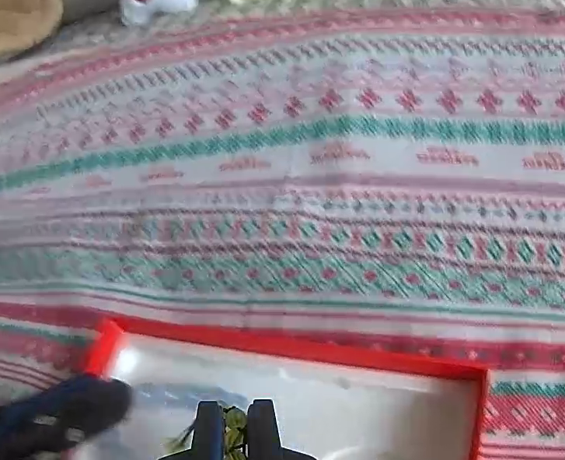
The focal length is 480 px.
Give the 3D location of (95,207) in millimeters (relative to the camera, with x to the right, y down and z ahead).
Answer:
(-138, -19, 339)

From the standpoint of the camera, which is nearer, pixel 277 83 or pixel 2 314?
pixel 2 314

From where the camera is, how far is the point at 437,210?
275 millimetres

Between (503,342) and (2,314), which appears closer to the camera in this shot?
(503,342)

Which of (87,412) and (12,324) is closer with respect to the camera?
(87,412)

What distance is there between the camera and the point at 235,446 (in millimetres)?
115

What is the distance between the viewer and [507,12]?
1.111ft

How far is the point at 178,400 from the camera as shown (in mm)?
199

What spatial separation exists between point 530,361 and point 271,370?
123 millimetres

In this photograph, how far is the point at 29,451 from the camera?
120mm

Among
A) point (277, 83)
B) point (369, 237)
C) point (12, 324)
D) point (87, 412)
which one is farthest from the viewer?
point (277, 83)

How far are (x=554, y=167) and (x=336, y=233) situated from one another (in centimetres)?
15.0

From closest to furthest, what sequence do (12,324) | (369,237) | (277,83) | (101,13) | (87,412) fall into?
(87,412) < (369,237) < (12,324) < (277,83) < (101,13)

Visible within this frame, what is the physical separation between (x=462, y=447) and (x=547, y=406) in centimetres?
6.5

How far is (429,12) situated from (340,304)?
10.49 inches

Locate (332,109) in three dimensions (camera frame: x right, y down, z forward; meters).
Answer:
(0.036, -0.085, 0.330)

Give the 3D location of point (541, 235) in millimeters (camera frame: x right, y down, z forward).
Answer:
(150, -1, 249)

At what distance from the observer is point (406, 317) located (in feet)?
0.74

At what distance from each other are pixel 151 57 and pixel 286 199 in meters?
0.23

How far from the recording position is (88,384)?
0.589 ft

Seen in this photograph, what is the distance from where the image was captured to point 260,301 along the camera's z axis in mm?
257

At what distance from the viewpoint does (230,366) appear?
204mm

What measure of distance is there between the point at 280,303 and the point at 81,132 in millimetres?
284
